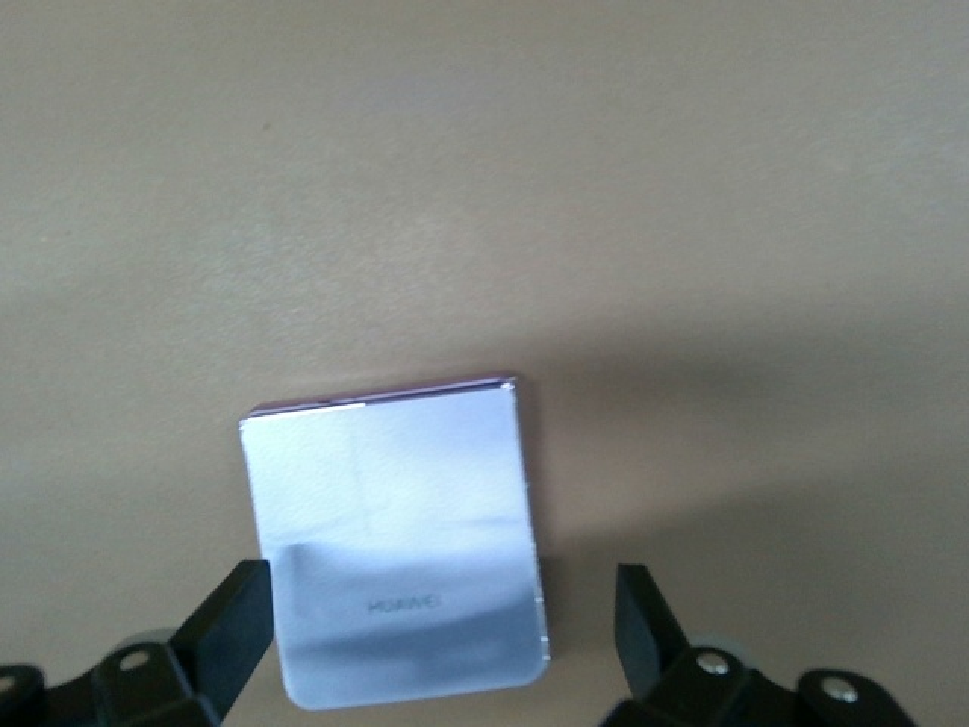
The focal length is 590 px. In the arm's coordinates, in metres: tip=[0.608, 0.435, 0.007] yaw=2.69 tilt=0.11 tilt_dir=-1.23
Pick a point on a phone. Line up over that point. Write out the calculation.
Phone: at (394, 546)
Spot straight below the gripper: (449, 579)
Gap right in the image ≈ -0.015 m
Gap up in the image ≈ 0.012 m
Image right, in the arm's axes = (cos(yaw), sin(yaw)) = (cos(2.69), sin(2.69)) = (-0.900, 0.436)
Image up, in the arm's axes = (-sin(yaw), cos(yaw)) = (-0.436, -0.900)
Move = gap right × image right + gap up × image up = -0.015 × (-0.900, 0.436) + 0.012 × (-0.436, -0.900) = (0.008, -0.017) m
Goal = tip + move = (0.608, 0.435) + (0.008, -0.017) = (0.616, 0.418) m
Length of the move = √(0.008² + (-0.017)²) = 0.019 m
Lined up already (within 0.02 m)? 0.019 < 0.02, so yes
